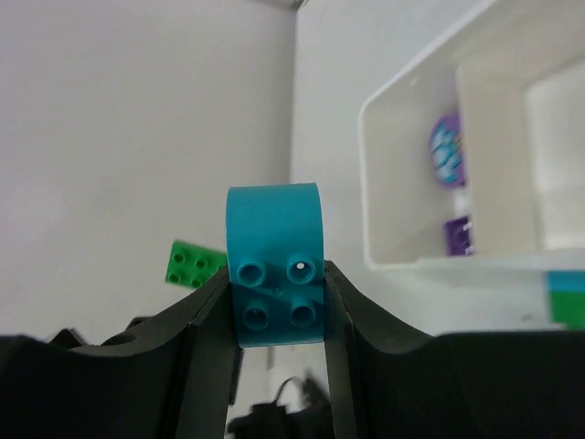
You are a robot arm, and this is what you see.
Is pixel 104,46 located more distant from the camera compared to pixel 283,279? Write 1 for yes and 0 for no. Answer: 1
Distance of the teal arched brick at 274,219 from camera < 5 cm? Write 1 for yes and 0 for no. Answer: 0
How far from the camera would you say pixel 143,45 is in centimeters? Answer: 70.6 cm
